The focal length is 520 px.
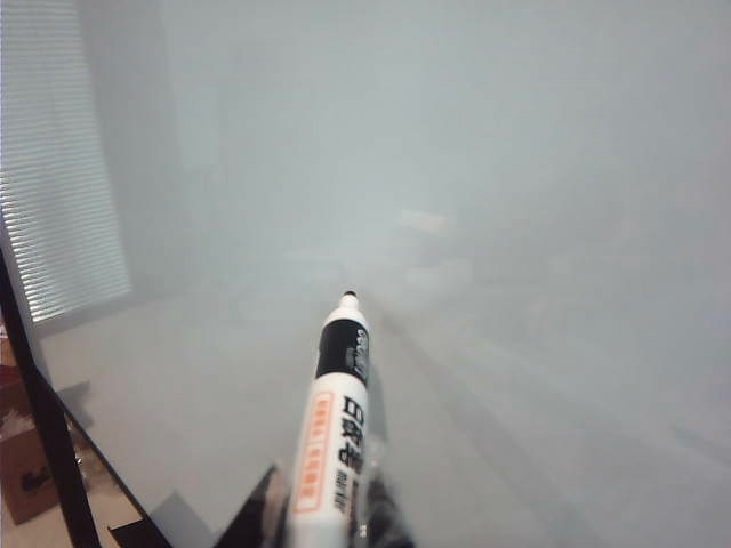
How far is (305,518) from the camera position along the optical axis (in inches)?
3.21

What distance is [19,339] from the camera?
814mm

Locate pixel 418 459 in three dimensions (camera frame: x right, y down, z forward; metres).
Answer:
(0.018, 0.074, 0.206)

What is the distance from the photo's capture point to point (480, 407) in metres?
0.18

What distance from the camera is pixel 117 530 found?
538 millimetres

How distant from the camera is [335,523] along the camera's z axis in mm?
80

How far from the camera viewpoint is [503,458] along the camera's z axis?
0.575ft

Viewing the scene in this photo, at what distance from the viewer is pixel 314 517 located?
0.267ft

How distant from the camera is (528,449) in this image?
16.7cm

